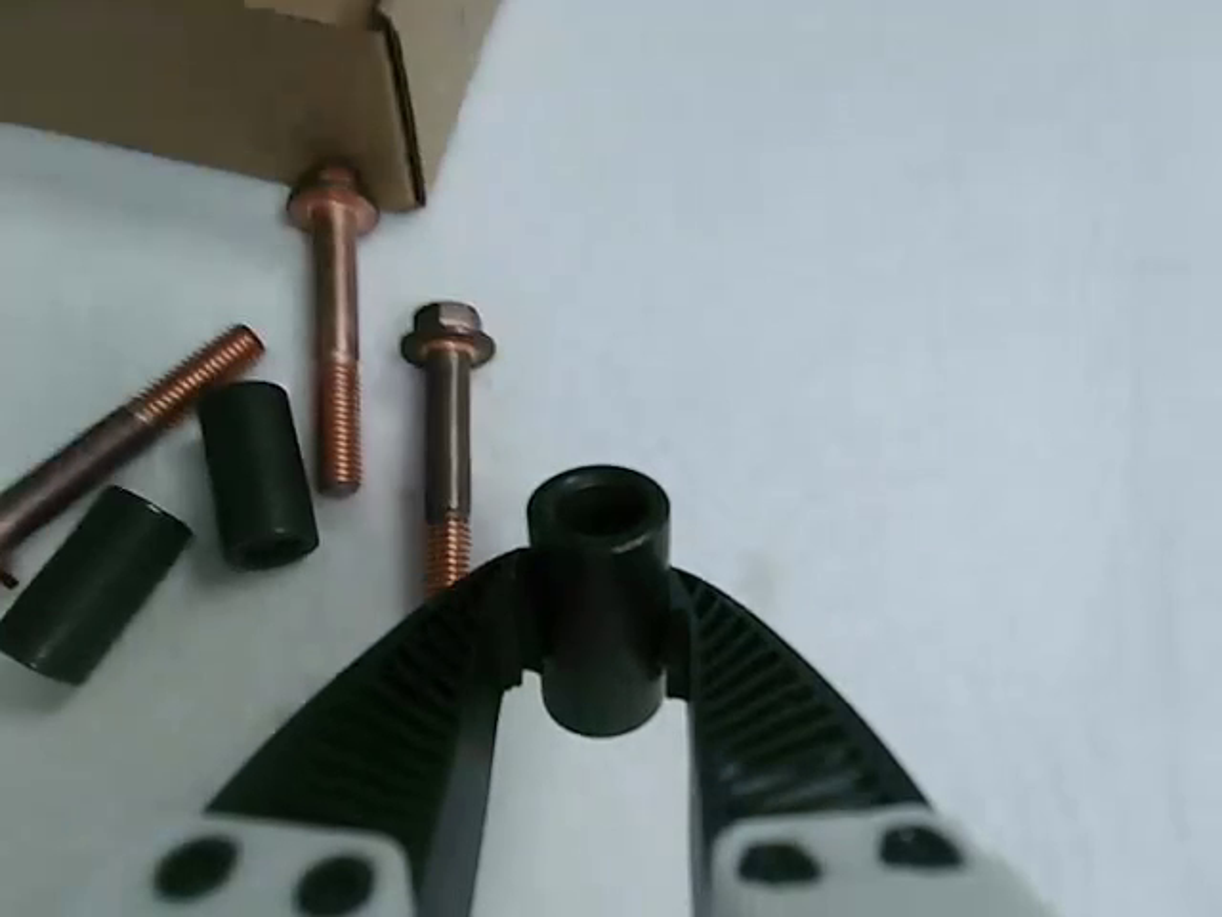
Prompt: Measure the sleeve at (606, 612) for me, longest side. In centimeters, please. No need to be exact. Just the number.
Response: 4

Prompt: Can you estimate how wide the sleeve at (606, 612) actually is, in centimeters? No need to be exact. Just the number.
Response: 2

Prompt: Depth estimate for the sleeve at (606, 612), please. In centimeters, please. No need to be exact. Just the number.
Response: 12

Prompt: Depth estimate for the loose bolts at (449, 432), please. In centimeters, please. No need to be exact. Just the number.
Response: 18

